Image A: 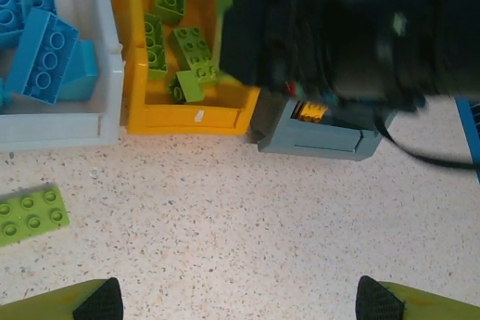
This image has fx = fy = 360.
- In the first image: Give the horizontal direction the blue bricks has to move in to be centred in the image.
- right
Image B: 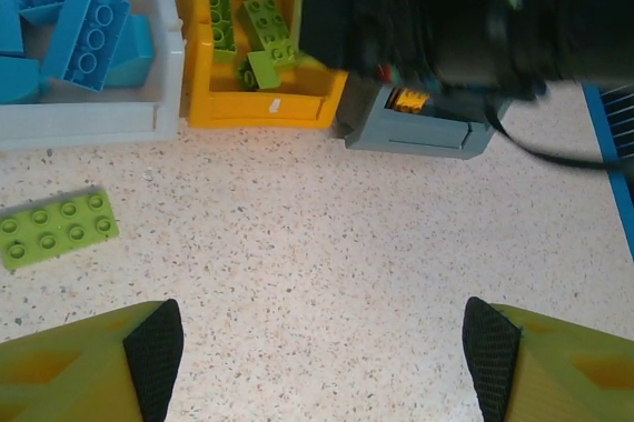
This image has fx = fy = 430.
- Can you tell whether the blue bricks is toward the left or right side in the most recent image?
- left
